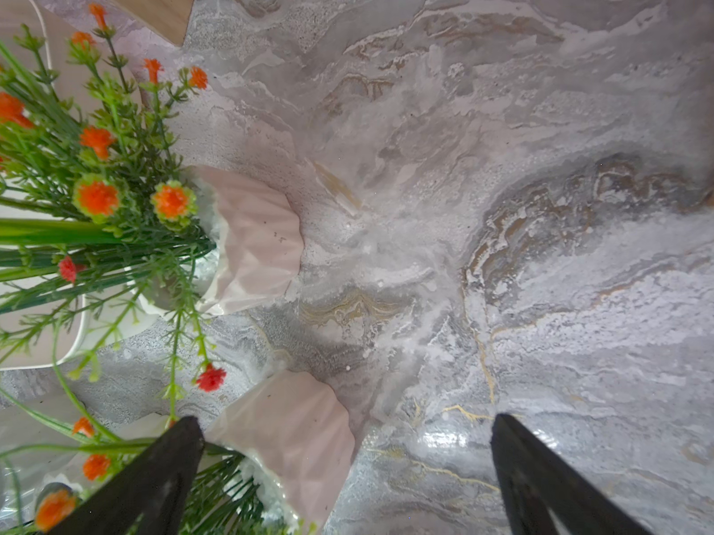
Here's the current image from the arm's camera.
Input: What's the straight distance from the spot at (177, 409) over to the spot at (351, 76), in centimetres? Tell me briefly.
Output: Straight line: 30.4cm.
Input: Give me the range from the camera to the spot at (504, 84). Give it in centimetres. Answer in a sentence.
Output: I'd say 18.2cm.
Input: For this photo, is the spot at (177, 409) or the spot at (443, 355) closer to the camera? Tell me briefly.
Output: The spot at (443, 355), it seems.
